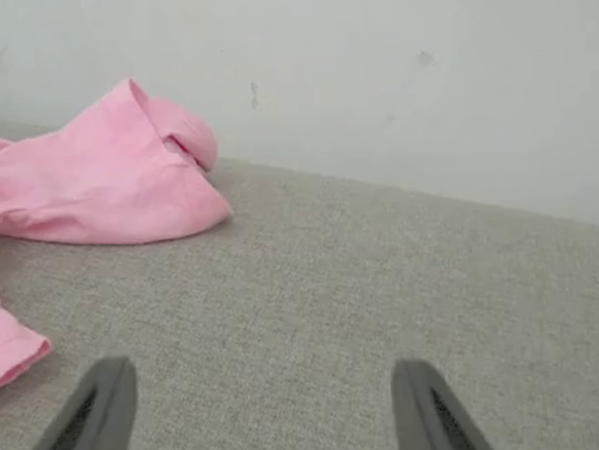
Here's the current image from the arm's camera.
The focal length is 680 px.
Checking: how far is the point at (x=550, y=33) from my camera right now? approx. 47.5 centimetres
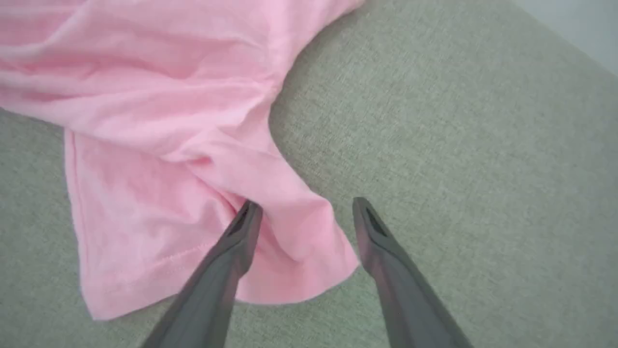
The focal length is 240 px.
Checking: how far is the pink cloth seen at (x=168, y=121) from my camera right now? approx. 11.9 centimetres
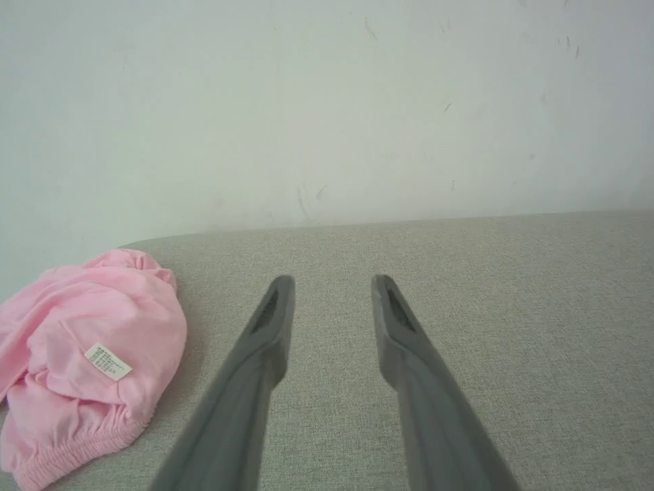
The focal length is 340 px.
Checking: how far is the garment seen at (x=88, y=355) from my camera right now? approx. 22.1 centimetres
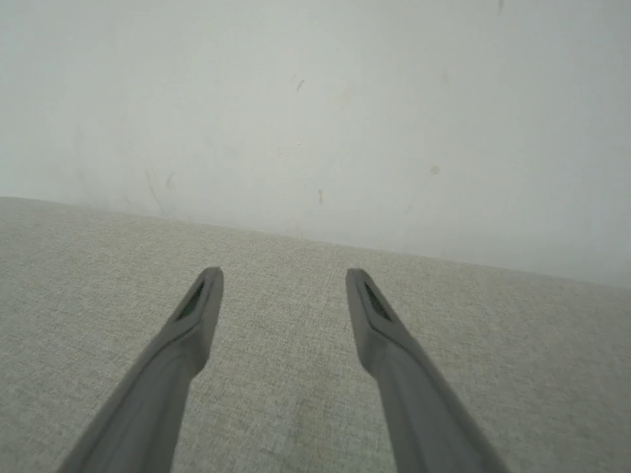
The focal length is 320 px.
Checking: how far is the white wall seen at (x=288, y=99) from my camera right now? approx. 36.6 centimetres
